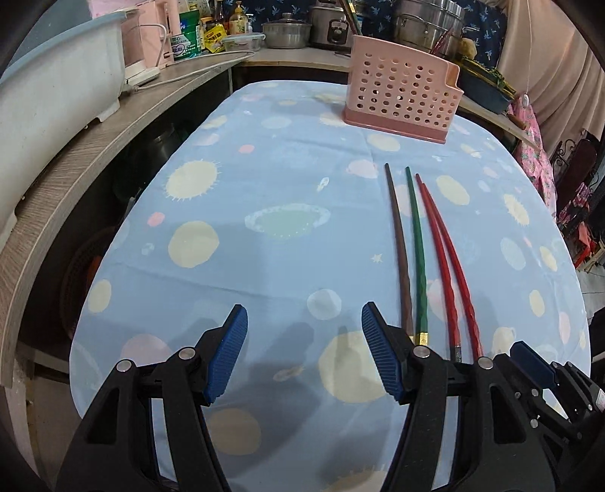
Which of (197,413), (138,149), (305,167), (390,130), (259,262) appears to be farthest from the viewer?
(138,149)

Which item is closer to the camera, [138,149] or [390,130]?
[390,130]

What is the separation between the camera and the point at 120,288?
0.153 m

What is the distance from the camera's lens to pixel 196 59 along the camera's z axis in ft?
1.442

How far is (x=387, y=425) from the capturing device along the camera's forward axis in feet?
0.366

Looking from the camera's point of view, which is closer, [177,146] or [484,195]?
[484,195]

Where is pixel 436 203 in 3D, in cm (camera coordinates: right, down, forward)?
(14.9, -4.8, 22.8)

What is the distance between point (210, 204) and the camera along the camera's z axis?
209 millimetres

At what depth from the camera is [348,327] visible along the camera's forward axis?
15.2 centimetres

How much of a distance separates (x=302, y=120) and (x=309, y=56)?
0.443 meters

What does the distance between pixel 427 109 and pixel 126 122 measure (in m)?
0.431

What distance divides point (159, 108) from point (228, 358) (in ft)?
1.088

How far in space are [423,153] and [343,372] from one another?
303 mm

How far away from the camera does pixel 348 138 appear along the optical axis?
0.291 metres

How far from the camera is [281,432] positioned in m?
0.109

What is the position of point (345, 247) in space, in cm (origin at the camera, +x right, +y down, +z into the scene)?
(3.5, 0.2, 18.9)

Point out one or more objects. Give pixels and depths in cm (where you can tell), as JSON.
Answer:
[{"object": "grey counter", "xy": [87, 151]}, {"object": "white-blue tub", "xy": [49, 72]}, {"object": "pink perforated utensil holder", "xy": [403, 100], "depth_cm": 27.3}]

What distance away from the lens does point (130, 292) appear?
0.153m
